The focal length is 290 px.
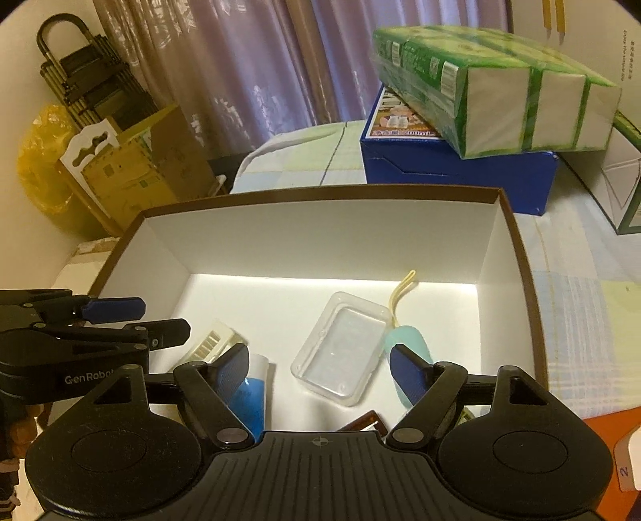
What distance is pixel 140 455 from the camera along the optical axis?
44 millimetres

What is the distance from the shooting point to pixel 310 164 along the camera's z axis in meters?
0.453

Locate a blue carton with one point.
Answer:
(461, 163)

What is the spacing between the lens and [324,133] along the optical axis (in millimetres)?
502

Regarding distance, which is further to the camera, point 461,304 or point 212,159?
point 212,159

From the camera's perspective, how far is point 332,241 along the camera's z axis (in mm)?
258

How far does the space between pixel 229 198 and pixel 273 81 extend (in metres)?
1.269

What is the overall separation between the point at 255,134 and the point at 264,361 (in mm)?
1498

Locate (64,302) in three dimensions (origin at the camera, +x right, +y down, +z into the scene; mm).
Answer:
(-175, 18, 149)

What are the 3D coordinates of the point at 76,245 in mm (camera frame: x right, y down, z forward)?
(-1236, -157, 1153)

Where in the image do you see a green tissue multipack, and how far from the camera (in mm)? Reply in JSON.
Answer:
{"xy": [493, 83], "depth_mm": 179}

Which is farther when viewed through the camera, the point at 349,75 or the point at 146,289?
the point at 349,75

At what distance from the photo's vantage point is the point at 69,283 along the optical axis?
0.991 meters

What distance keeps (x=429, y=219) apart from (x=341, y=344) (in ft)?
0.433

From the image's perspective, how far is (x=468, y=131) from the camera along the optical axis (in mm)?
218

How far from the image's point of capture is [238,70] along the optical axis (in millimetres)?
1142

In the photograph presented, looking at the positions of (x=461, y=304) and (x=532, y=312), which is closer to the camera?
(x=532, y=312)

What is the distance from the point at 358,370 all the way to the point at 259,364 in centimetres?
8.5

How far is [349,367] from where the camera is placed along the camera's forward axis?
0.249m

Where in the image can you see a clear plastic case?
(341,346)
